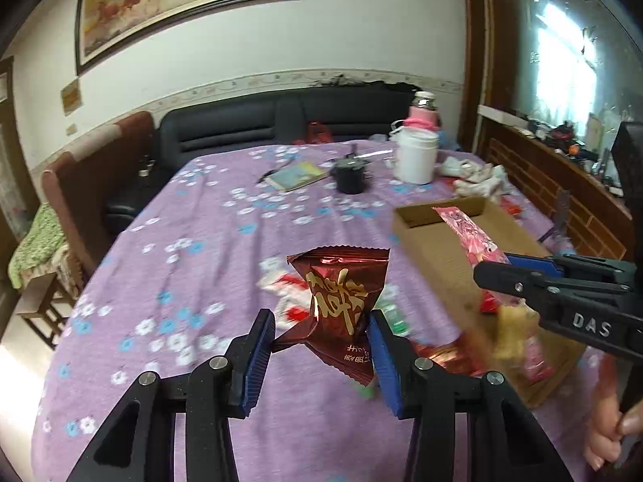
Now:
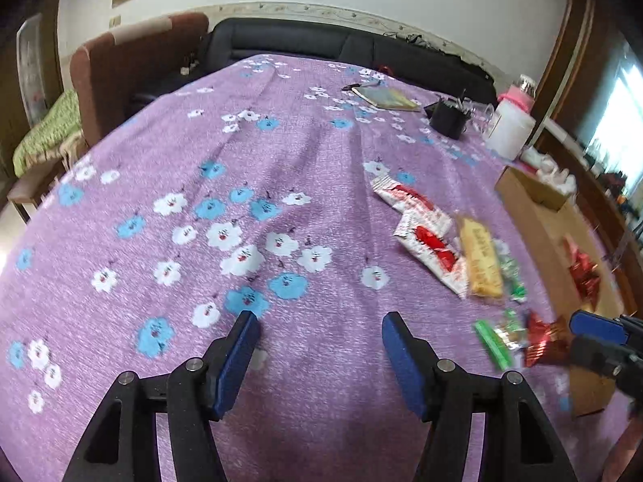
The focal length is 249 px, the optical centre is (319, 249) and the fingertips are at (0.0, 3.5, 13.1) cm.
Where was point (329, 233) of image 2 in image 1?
[233, 328]
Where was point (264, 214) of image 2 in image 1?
[197, 324]
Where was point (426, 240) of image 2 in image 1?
[296, 317]
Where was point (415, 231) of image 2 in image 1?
[288, 312]
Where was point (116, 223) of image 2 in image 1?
[118, 343]
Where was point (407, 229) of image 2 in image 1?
[281, 313]
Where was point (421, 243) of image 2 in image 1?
[292, 320]
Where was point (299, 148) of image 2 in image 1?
[216, 265]
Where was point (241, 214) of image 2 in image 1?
[185, 326]
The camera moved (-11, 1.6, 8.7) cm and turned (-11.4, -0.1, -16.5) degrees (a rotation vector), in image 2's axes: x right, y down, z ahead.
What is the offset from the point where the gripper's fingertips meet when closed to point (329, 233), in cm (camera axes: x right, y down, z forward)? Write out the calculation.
In image 1: (233, 328)
Lens distortion: too large to triangulate
Estimated depth ≈ 16.8 cm
Right of the camera = (x − centre x) × depth / focal length = (329 − 319) × 16.8 / 249 = 0.7 cm
Down from the camera = (y − centre y) × depth / focal length = (233 − 249) × 16.8 / 249 = -1.1 cm
Offset = (right, down, depth) − fingertips = (0.7, -1.1, 16.8) − (0.0, 3.5, 13.1) = (0.7, -4.6, 3.7) cm
Would closing now pinch that exact spot? no
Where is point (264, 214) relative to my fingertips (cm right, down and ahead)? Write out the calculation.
In image 1: (197, 324)
Lens distortion: too large to triangulate
Estimated depth ≈ 16.8 cm
Right of the camera = (x − centre x) × depth / focal length = (264 − 319) × 16.8 / 249 = -3.7 cm
Down from the camera = (y − centre y) × depth / focal length = (214 − 249) × 16.8 / 249 = -2.4 cm
Offset = (right, down, depth) − fingertips = (-3.7, -2.4, 16.8) − (0.0, 3.5, 13.1) = (-3.7, -5.9, 3.7) cm
Would closing now pinch that exact spot? no
